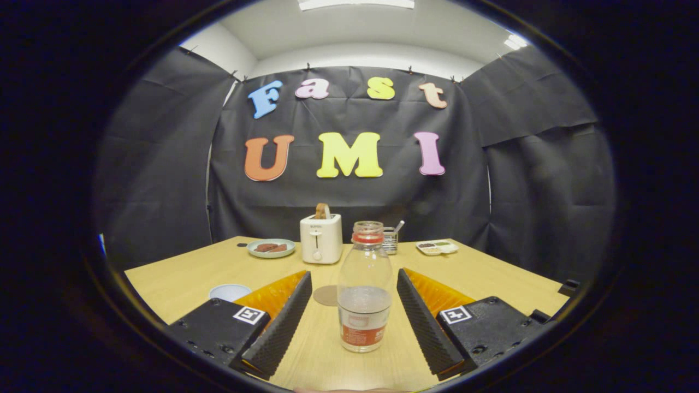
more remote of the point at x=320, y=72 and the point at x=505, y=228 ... point at x=320, y=72
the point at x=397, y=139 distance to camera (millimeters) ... 917
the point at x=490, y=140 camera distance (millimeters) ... 823
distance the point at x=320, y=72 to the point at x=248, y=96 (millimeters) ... 584
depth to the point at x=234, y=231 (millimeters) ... 907
